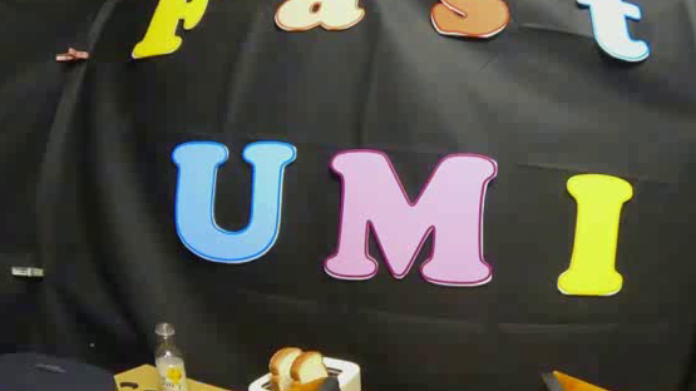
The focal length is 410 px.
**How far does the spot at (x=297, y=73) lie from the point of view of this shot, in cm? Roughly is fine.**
101 cm.

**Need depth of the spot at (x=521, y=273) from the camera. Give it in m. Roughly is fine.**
It's roughly 0.84 m from the lens.

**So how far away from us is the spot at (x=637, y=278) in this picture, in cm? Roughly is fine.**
Roughly 77 cm from the viewpoint.

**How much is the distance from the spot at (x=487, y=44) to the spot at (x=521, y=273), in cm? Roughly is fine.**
Best guess: 67 cm.

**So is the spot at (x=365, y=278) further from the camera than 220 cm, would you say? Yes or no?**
no

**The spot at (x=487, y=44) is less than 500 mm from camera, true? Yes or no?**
no

